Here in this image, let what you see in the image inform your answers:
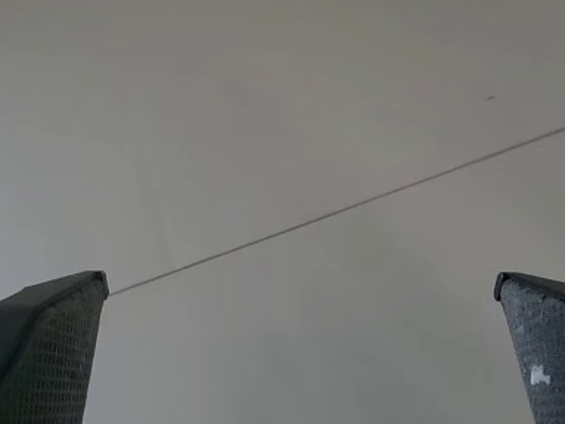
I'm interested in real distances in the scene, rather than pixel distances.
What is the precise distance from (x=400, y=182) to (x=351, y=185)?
0.022 m

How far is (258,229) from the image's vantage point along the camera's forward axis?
271mm

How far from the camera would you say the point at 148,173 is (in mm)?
312

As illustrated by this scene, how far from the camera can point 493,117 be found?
28.7 centimetres

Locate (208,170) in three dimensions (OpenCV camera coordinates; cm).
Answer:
(-3.9, -2.1, 30.4)

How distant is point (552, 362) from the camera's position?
3.41 inches

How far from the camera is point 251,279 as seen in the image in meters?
0.252

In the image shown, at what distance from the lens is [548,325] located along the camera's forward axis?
87 mm

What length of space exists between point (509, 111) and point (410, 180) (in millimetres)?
62

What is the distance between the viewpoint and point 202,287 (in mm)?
254

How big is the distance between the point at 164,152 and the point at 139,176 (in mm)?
20

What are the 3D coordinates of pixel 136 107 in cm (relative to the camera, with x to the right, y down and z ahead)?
(-8.9, -6.4, 35.5)

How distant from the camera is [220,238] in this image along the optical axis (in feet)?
0.891

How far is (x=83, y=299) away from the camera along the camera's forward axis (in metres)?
0.089

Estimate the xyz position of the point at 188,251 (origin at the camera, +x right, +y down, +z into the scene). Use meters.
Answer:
(-0.044, 0.019, 0.270)
